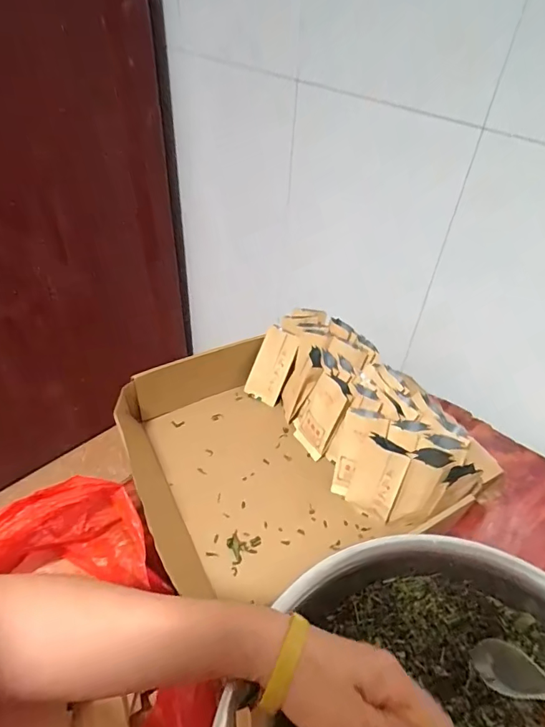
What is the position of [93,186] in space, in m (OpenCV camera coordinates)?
(-0.284, -0.282, 0.704)

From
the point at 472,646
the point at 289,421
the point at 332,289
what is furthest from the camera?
the point at 332,289

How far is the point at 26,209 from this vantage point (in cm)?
77.1

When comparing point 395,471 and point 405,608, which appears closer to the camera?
point 405,608

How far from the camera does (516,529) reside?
511mm

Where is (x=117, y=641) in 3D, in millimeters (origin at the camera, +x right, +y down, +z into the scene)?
(-101, 181, 287)

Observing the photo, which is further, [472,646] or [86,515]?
[86,515]

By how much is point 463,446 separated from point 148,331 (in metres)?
0.847

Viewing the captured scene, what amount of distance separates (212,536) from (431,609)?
0.759 ft

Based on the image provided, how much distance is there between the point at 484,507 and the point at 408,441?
0.150m

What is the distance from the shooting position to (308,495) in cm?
53.0

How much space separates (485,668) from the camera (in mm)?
344

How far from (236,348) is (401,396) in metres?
0.226

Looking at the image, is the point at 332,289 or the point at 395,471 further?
the point at 332,289

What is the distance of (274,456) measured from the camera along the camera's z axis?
570mm

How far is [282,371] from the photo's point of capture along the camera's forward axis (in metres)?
0.618

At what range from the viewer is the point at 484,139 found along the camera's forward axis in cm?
50.1

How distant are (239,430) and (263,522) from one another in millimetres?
136

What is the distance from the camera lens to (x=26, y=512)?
14.48 inches

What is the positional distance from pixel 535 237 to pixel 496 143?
13.0 cm

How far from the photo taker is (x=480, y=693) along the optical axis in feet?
1.148

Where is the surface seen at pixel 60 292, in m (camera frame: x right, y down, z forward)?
(-0.464, -0.156, 0.967)

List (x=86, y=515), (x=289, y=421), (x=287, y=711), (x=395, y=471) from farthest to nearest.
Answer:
(x=289, y=421), (x=395, y=471), (x=86, y=515), (x=287, y=711)
